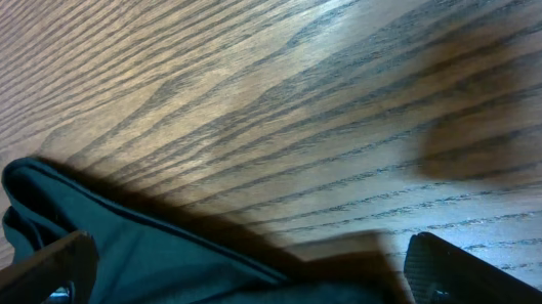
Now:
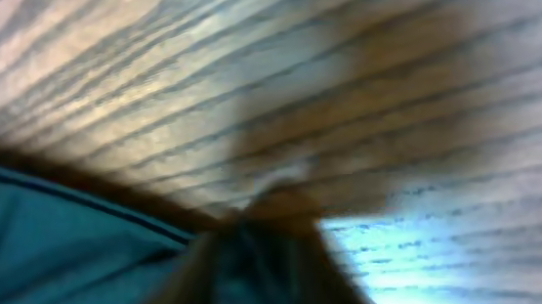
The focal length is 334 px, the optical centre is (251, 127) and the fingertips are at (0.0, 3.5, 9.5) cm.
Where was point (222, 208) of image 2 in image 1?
[304, 248]
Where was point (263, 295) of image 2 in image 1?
out of view
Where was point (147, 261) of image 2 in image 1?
[245, 289]
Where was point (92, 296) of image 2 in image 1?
out of view
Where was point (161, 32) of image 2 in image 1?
[260, 117]
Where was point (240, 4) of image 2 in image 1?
[321, 101]
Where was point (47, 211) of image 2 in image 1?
[165, 241]
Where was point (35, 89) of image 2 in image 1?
[160, 150]
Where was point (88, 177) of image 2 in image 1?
[197, 217]
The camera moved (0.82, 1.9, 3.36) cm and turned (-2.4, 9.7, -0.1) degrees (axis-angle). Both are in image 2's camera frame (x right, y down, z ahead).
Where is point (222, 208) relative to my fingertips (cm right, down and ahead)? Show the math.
Match in image 1: (304, 248)
Lens distortion: small
With the camera's turn undone = (304, 248) rotated by (2.4, -9.7, 0.1) degrees = (246, 231)
Parallax in x = 246 - 222 = 24 px
Pixels from centre = 246 - 251 = -5 px
Depth = (focal length · move right - pixels from centre · move ahead) / parallax = (334 · 0.82 - (-5) · 3.36) / 24 = (273.88 - (-16.8)) / 24 = 290.68 / 24 = 12.1 cm
Right of the camera = (x - centre x) · depth / focal length = (222 - 251) · 12.1 / 334 = -1.1 cm
Down from the camera = (y - centre y) · depth / focal length = (208 - 127) · 12.1 / 334 = 2.9 cm
From the fingertips = (right, down, depth) - fingertips = (-1.1, 2.9, 12.1) - (0.0, 3.5, 9.5) = (-1.1, -0.6, 2.6) cm
Would closing now pinch that exact spot? no
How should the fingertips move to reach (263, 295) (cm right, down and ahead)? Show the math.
Match in image 1: out of view, so can't triangulate
Depth by eye ≈ 11.1 cm
Right of the camera = (x - centre x) · depth / focal length = (263 - 251) · 11.1 / 334 = 0.4 cm
Down from the camera = (y - centre y) · depth / focal length = (295 - 127) · 11.1 / 334 = 5.6 cm
From the fingertips = (right, down, depth) - fingertips = (0.4, 5.6, 11.1) - (0.0, 3.5, 9.5) = (0.4, 2.1, 1.6) cm
Would closing now pinch that exact spot? no
